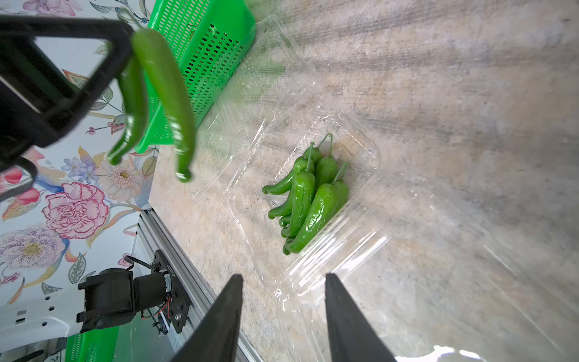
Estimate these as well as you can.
Prompt: What's the image-vertical offset of the green basket @ <208, 29> from the gripper's line in the wrist camera, in mm? No need to be exact.
Response: 130 mm up

Prompt: How far should you strafe to line up with the green basket @ <208, 29>, in mm? No need to be exact.
Response: 109 mm to the left

Prompt: What's the z-distance of the green basket @ <208, 29> from the camera, in mm? No need to be exact.
Response: 289 mm

